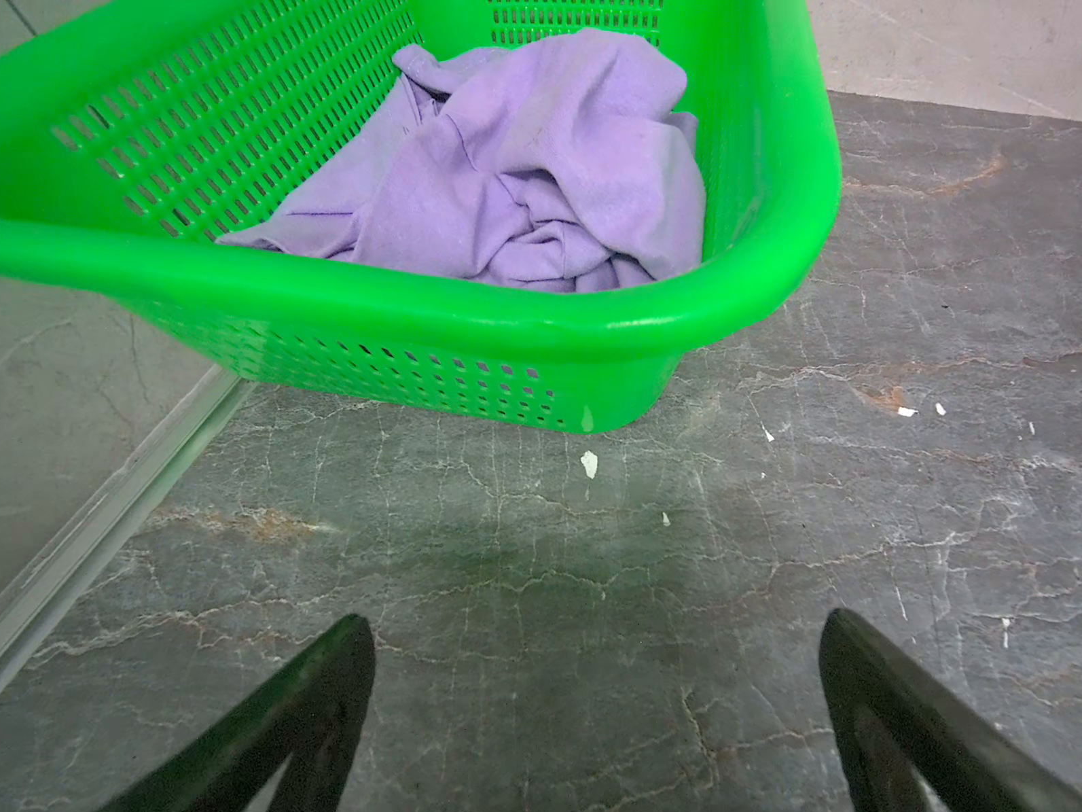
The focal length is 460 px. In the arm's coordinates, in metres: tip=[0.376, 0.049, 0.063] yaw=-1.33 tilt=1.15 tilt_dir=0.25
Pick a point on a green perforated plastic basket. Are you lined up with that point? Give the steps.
Green perforated plastic basket: pixel (134, 137)
Spot straight below the gripper: (597, 691)
Offset right in the picture ≈ -0.173 m
Offset up in the picture ≈ 0.159 m
Picture right, in the arm's axes = (cos(yaw), sin(yaw)) = (cos(-1.33), sin(-1.33)) = (0.238, -0.971)
Picture up, in the arm's axes = (-sin(yaw), cos(yaw)) = (0.971, 0.238)
Move = offset right × picture right + offset up × picture up = -0.173 × (0.238, -0.971) + 0.159 × (0.971, 0.238) = (0.113, 0.206) m
New position = tip + move = (0.376, 0.049) + (0.113, 0.206) = (0.489, 0.255) m
Length of the move = √(0.113² + 0.206²) = 0.235 m
Lined up (within 0.02 m)? 0.235 ≥ 0.02, so no
